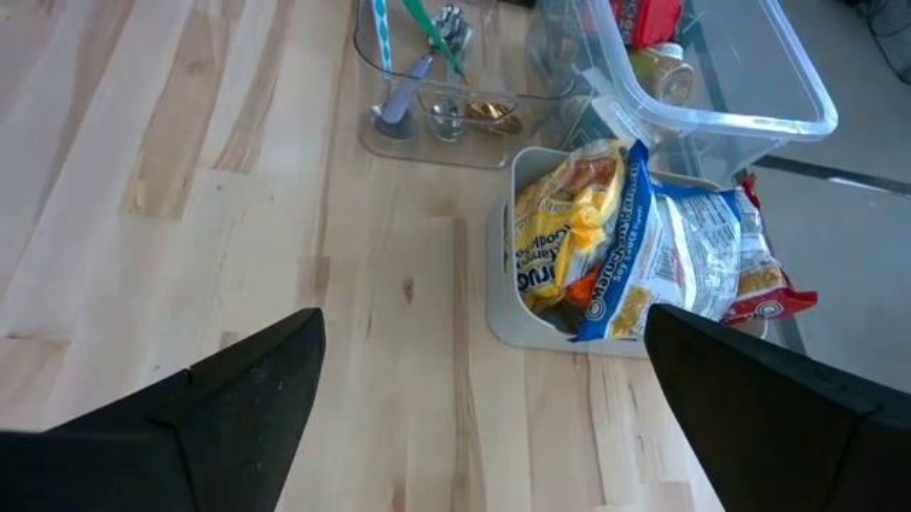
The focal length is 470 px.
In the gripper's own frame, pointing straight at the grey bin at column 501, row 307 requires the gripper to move down.
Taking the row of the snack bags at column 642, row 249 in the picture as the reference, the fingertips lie below it.
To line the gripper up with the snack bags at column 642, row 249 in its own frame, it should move 10.9 cm to the right and 4.4 cm down.
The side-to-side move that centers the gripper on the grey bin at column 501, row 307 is 2.5 cm to the right.
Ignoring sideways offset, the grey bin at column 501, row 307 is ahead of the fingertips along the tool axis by 20.7 cm.
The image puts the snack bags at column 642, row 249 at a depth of 29.1 cm.
